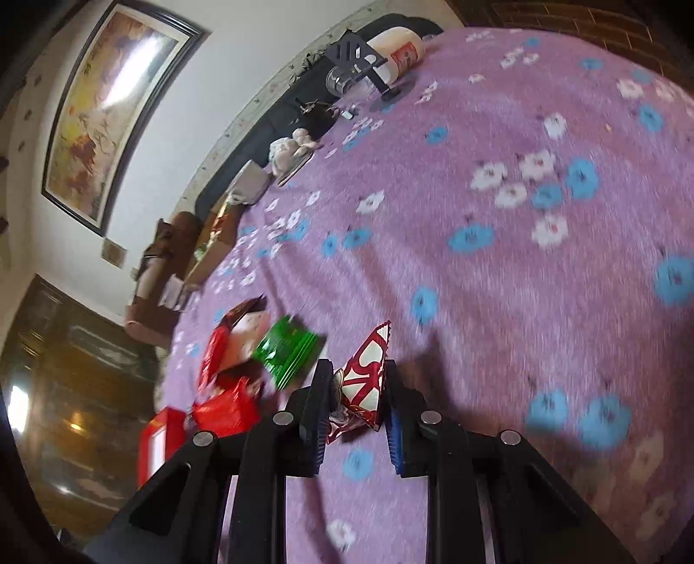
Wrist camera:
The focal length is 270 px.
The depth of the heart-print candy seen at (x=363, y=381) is 4 in.
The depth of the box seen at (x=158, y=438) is 13 in.
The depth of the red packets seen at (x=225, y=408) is 7 in.
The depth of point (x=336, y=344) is 6 in.
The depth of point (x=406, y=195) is 7 in.
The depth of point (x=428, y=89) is 9 in.
